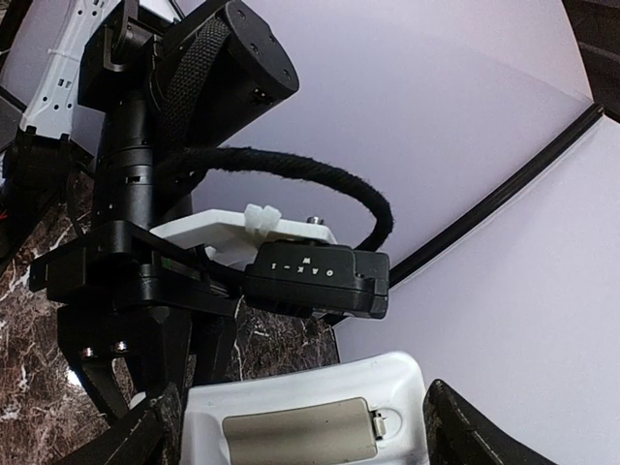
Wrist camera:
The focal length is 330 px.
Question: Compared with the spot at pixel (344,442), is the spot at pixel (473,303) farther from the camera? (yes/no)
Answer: Yes.

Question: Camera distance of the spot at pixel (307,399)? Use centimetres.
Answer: 11.0 cm.

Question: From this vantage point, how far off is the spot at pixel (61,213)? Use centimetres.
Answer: 43.0 cm.

